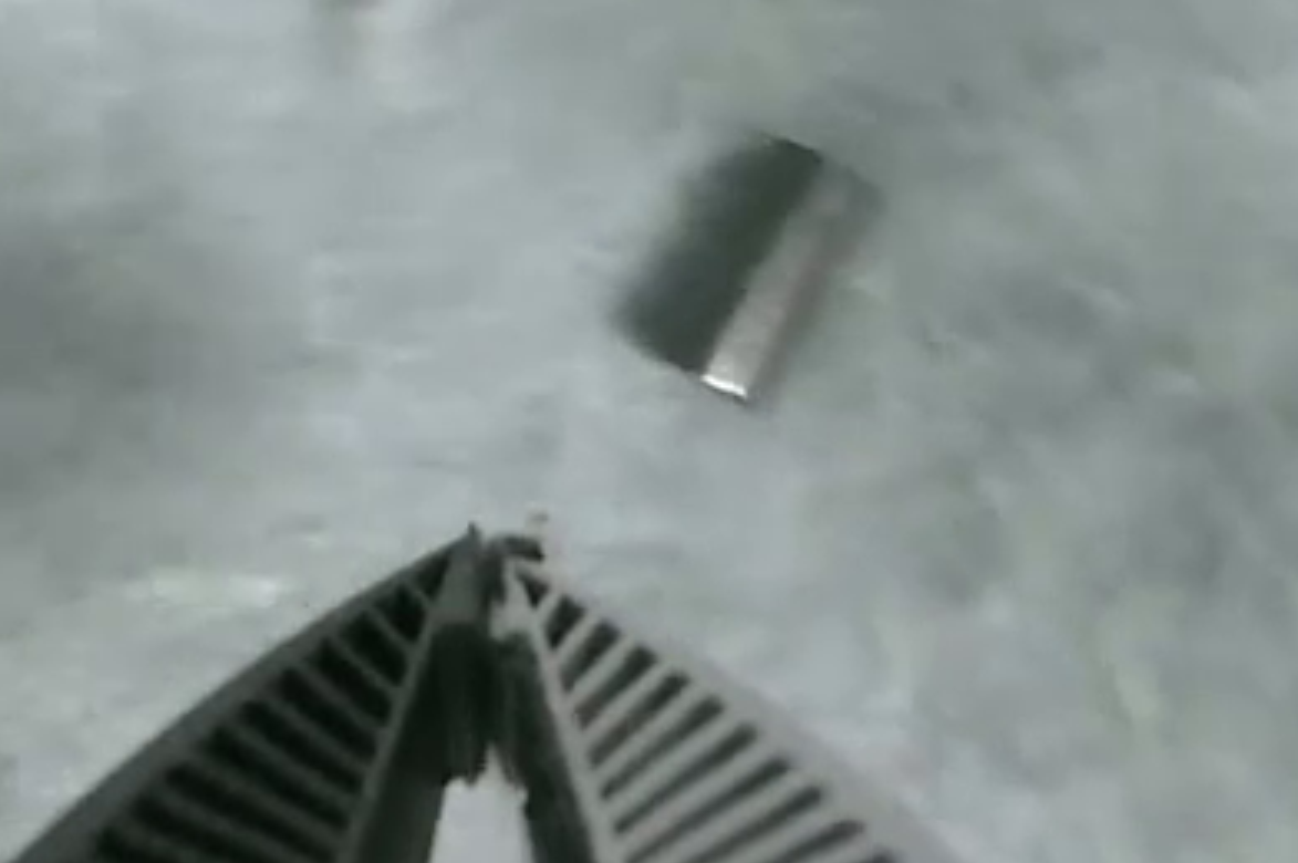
**In the real world, how wide is the sleeve at 748,263?**
About 24 mm.

**Roughly how long would you say the sleeve at 748,263 is?**
About 35 mm.

**How far away does the sleeve at 748,263 sit from the point where this was shot?**
About 206 mm.

